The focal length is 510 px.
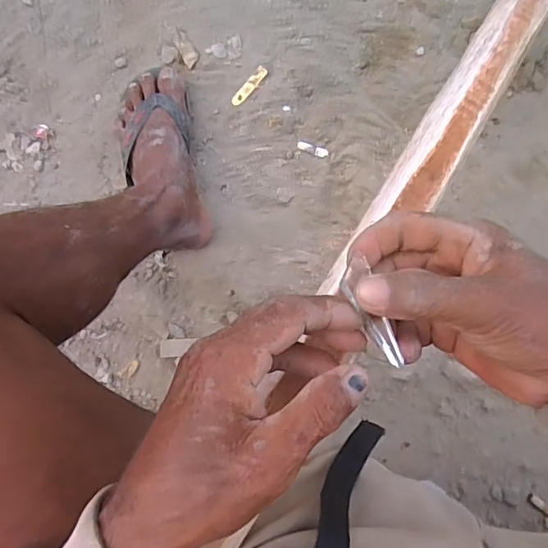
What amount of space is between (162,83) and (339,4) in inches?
10.06

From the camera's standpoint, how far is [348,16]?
2.182 ft

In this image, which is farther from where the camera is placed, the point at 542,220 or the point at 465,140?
the point at 542,220

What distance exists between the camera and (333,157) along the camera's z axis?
2.192ft

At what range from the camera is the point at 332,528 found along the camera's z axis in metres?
0.332

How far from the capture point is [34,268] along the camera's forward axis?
355 mm

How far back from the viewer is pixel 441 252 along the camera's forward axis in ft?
0.901

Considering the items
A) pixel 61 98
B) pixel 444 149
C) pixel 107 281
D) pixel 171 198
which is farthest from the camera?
pixel 61 98

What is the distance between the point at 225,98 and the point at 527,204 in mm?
413

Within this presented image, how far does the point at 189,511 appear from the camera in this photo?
8.45 inches

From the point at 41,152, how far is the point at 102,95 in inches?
4.73

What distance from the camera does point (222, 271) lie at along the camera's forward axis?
685 mm

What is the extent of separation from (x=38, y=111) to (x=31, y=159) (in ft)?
0.243

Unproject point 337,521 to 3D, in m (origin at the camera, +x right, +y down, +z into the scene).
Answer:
(0.043, 0.167, 0.342)

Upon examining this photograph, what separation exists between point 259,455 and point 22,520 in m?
0.140

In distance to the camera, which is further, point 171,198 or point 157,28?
point 157,28

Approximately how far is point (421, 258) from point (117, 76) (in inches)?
23.31

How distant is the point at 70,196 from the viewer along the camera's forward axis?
718 mm

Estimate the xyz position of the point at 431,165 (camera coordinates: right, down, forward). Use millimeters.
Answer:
(117, -81, 378)

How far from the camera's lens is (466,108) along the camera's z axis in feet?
1.286

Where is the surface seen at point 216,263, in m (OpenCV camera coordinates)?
(-0.077, -0.014, 0.684)

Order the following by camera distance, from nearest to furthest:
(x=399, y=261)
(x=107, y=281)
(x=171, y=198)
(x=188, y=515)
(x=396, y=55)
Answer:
(x=188, y=515) < (x=399, y=261) < (x=107, y=281) < (x=171, y=198) < (x=396, y=55)

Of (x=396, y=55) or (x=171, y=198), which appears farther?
(x=396, y=55)
